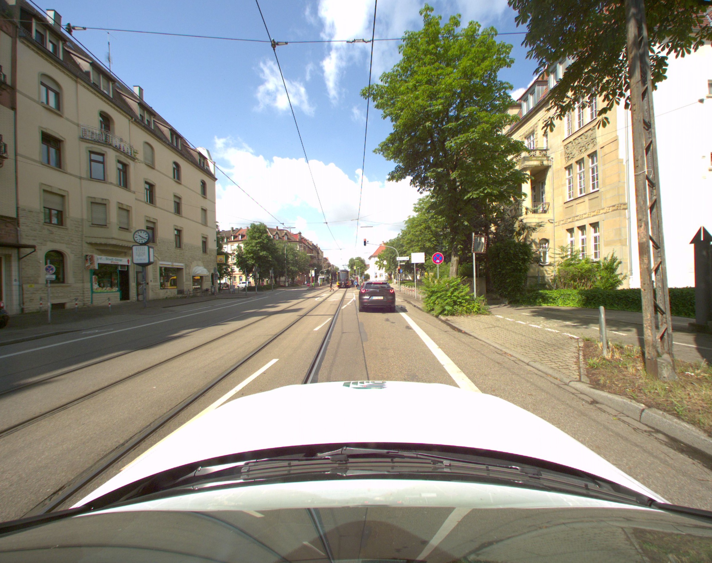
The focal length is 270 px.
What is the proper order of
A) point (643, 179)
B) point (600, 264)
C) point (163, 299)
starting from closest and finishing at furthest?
point (643, 179), point (600, 264), point (163, 299)

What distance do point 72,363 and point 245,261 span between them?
169ft

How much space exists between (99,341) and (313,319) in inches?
249

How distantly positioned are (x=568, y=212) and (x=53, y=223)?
32.3m

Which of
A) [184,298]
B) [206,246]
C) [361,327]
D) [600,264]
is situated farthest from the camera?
[206,246]

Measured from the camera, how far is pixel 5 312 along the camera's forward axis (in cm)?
1009

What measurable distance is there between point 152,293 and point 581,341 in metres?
29.5

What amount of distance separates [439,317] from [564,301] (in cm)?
641

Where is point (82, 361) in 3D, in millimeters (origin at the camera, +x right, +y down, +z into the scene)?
(-5782, 1671, 5533)

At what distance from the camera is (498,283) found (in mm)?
13914

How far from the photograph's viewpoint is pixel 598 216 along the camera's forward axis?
49.7 feet

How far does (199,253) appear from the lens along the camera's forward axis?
31.5 metres

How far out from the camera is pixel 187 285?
28881 mm

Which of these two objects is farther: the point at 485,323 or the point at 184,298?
the point at 184,298

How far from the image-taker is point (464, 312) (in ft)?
36.3

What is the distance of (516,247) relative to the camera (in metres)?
13.4

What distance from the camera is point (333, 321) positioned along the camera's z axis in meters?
9.94

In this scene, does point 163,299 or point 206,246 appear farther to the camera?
point 206,246

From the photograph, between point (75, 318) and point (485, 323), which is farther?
point (75, 318)

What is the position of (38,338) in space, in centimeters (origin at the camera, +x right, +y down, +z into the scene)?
(-1111, 198, 916)

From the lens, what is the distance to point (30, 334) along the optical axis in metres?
9.43

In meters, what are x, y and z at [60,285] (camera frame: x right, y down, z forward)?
(-18.18, 0.35, 16.11)

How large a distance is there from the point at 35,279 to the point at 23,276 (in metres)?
0.64
